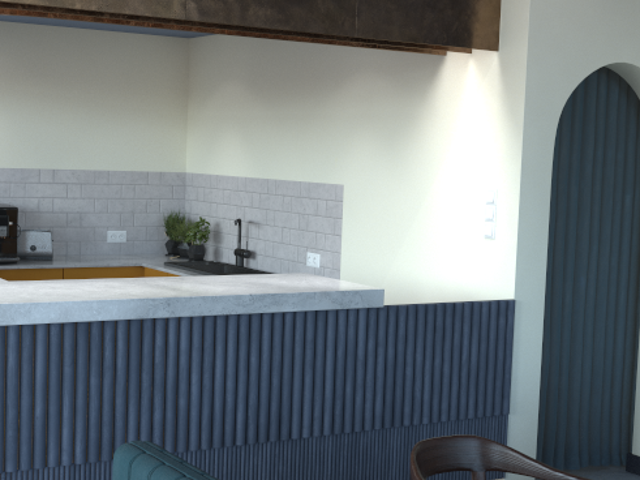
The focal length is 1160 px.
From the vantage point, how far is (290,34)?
5.21 meters

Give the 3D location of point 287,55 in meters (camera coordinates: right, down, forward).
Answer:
(-0.21, -1.16, 7.28)

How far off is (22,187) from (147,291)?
353 centimetres

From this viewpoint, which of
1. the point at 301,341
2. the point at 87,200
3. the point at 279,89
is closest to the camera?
the point at 301,341

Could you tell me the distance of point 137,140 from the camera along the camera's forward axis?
829 centimetres

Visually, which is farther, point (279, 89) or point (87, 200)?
point (87, 200)

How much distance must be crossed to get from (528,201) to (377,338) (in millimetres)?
1054

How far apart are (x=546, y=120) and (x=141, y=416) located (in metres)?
2.42

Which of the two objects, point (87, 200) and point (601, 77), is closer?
point (601, 77)

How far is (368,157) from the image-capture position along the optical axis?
6544 millimetres

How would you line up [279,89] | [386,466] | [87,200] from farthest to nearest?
[87,200] → [279,89] → [386,466]

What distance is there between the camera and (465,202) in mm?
5826

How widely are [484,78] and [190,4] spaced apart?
1.66 m

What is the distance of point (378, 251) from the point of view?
646 cm

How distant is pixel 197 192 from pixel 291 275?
3058mm

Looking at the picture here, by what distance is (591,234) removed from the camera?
621 cm

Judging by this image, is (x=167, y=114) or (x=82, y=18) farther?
(x=167, y=114)

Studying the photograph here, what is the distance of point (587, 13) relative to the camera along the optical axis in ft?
18.5

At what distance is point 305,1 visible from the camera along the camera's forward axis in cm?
501

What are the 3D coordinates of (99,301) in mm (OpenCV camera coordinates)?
(-831, 234, 4345)

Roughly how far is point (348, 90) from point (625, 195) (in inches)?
65.4

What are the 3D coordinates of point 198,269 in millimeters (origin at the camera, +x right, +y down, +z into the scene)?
(-767, 185, 7289)

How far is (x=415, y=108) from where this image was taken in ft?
20.3
